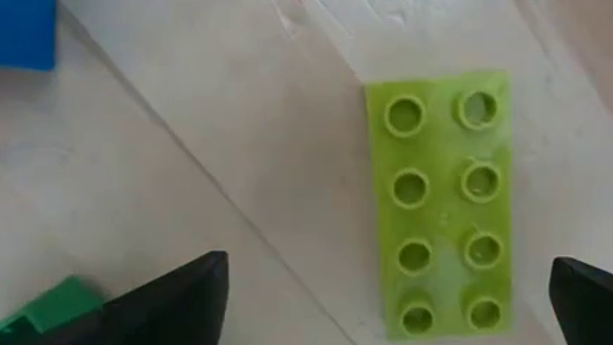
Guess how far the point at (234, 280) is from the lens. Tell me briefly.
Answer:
Estimated at 12.3 cm.
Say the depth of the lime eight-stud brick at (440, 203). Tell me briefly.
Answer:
Roughly 10.3 cm from the viewpoint.
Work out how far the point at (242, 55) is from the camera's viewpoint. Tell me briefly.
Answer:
It's 11.2 cm away.
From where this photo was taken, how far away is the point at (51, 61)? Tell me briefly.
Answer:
The point at (51, 61) sits about 11.5 cm away.
